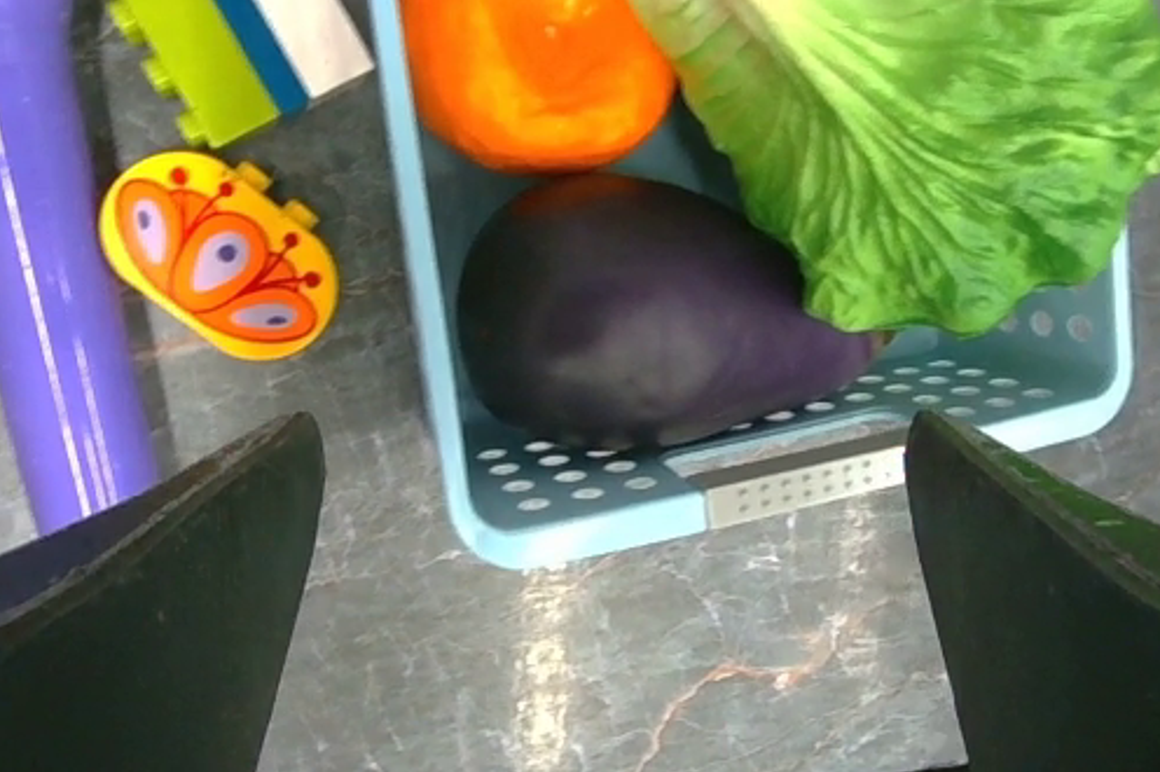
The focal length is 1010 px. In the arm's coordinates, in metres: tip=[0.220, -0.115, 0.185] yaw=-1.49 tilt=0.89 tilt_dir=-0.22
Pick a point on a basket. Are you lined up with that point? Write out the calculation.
Basket: at (550, 506)
Where the gripper would land if it went straight down: (455, 360)
Offset right in the image ≈ 0.019 m
Offset up in the image ≈ -0.036 m
Image right, in the arm's axes = (cos(yaw), sin(yaw)) = (cos(-1.49), sin(-1.49)) = (0.081, -0.997)
Image up, in the arm's axes = (-sin(yaw), cos(yaw)) = (0.997, 0.081)
Move = offset right * image right + offset up * image up = 0.019 * (0.081, -0.997) + (-0.036) * (0.997, 0.081) = (-0.034, -0.022) m
New position = tip + move = (0.220, -0.115) + (-0.034, -0.022) = (0.186, -0.137) m
Distance to move = sqrt((-0.034)^2 + (-0.022)^2) = 0.040 m
Lined up (within 0.02 m)? 0.040 >= 0.02, so no
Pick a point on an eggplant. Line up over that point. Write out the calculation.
Eggplant: at (641, 338)
Where the gripper would land if it went straight down: (455, 360)
Offset right in the image ≈ 0.044 m
Offset up in the image ≈ 0.006 m
Image right, in the arm's axes = (cos(yaw), sin(yaw)) = (cos(-1.49), sin(-1.49)) = (0.081, -0.997)
Image up, in the arm's axes = (-sin(yaw), cos(yaw)) = (0.997, 0.081)
Move = offset right * image right + offset up * image up = 0.044 * (0.081, -0.997) + 0.006 * (0.997, 0.081) = (0.010, -0.043) m
New position = tip + move = (0.220, -0.115) + (0.010, -0.043) = (0.230, -0.158) m
Distance to move = sqrt(0.010^2 + (-0.043)^2) = 0.044 m
Lined up before the move (within 0.02 m)? 0.044 >= 0.02, so no
